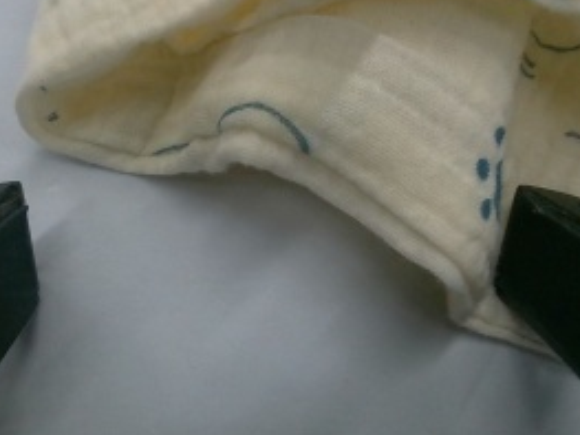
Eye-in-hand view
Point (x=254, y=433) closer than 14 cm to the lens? Yes
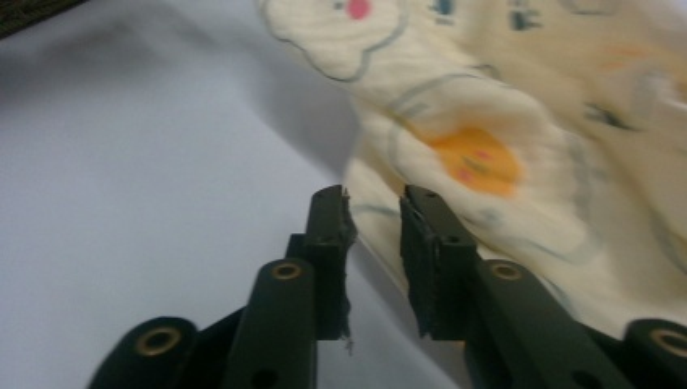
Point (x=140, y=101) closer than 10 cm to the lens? No
